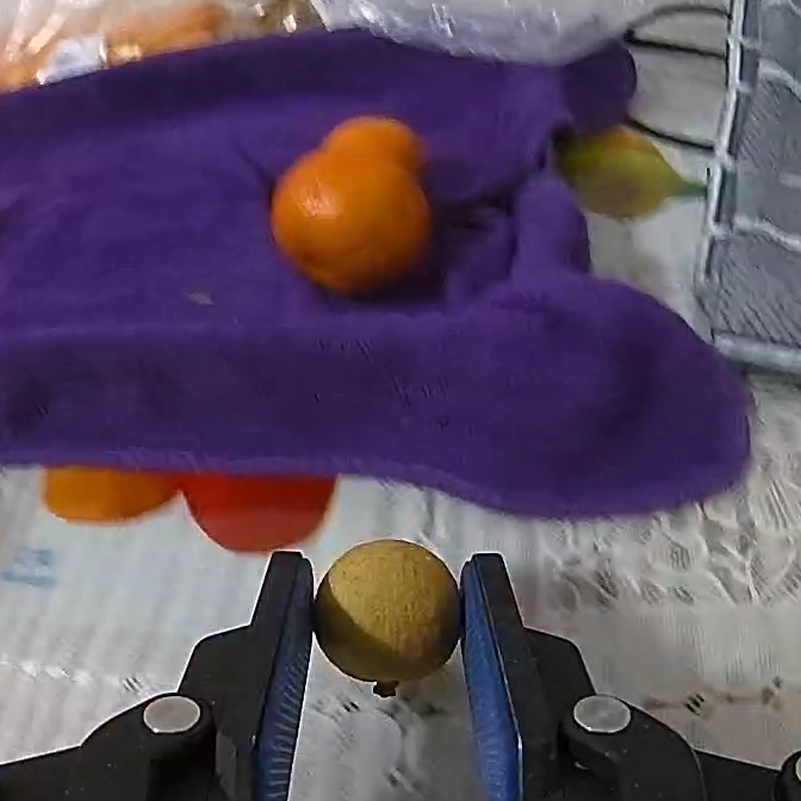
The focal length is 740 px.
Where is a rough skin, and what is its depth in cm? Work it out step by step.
Pixel: (384, 613)
Opposite edges: (353, 677), (425, 548)
Apparent size = √((425 - 353)² + (677 - 548)²) = 148 px
Physical size ≈ 2.4 cm
Distance from the camera = focal length × physical size / apparent size = 740 × 2.4 / 148 = 12.0 cm
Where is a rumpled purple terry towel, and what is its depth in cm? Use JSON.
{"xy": [181, 340], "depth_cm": 15.9}
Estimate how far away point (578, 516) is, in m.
0.153
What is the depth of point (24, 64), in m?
0.413
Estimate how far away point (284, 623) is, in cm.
10.0
